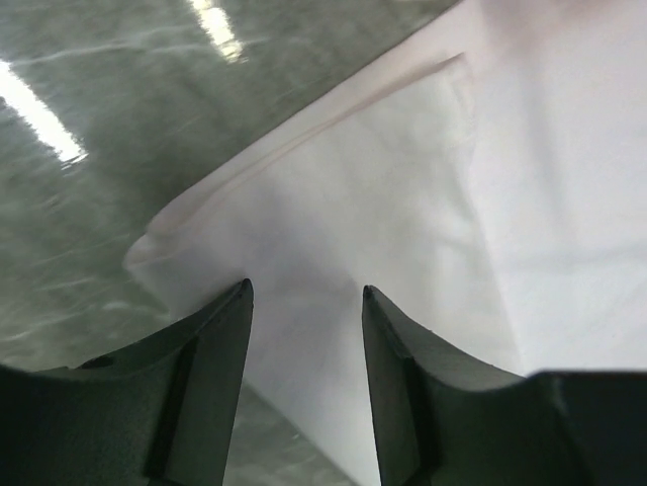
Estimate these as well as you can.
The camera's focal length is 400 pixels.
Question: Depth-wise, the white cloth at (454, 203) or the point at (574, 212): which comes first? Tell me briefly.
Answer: Should be the white cloth at (454, 203).

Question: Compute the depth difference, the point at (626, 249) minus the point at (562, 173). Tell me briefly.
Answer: About 4.3 cm further away.

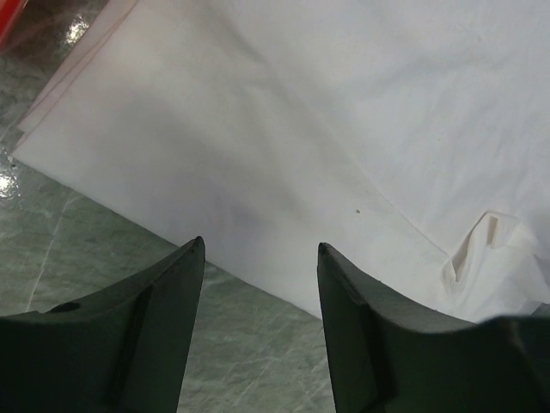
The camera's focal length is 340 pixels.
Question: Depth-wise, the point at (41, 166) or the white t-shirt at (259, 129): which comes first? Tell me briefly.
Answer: Should be the point at (41, 166).

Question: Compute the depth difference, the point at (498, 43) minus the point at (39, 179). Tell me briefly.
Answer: About 12.9 cm further away.

